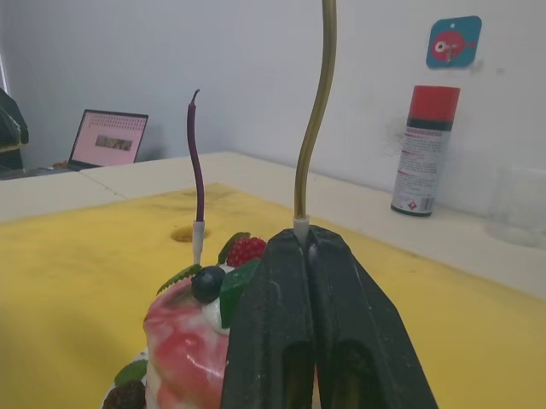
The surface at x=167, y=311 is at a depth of 128 millimetres.
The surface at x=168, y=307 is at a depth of 130 millimetres.
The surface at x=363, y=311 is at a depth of 62 millimetres.
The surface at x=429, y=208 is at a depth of 495 millimetres.
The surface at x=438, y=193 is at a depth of 564 millimetres.
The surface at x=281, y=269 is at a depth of 73 millimetres.
